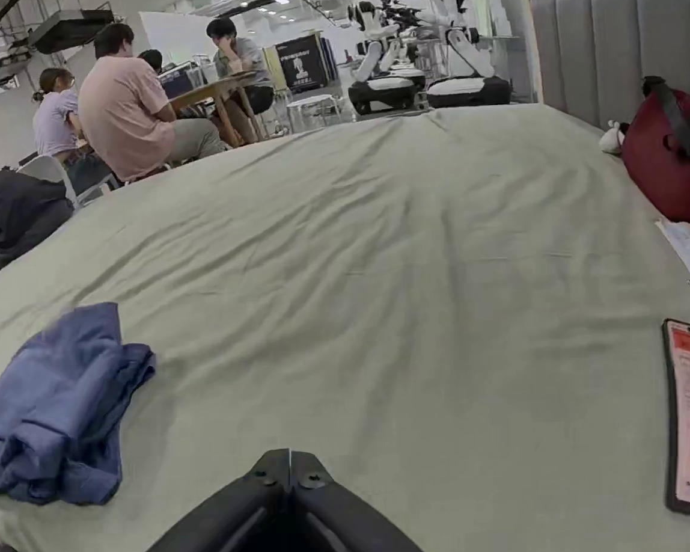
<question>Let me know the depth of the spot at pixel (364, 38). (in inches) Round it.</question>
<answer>From where the picture was taken, the spot at pixel (364, 38) is about 122 in away.</answer>
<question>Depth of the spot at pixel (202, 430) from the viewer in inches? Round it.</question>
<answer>Relative to the camera, the spot at pixel (202, 430) sits at a depth of 9 in.</answer>
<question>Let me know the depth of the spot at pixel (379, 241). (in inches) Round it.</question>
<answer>The spot at pixel (379, 241) appears at a camera distance of 15 in.</answer>
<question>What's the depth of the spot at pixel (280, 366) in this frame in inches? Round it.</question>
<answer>Measured from the camera, the spot at pixel (280, 366) is 10 in away.</answer>
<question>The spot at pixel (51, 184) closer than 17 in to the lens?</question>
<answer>nope</answer>
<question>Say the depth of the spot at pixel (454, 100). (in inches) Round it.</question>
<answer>The spot at pixel (454, 100) has a depth from the camera of 99 in.</answer>
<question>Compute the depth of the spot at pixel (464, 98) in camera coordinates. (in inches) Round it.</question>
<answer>Measured from the camera, the spot at pixel (464, 98) is 97 in away.</answer>
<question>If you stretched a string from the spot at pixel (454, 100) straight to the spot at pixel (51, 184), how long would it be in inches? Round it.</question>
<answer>Taking depth into account, the spot at pixel (454, 100) and the spot at pixel (51, 184) are 109 in apart.</answer>
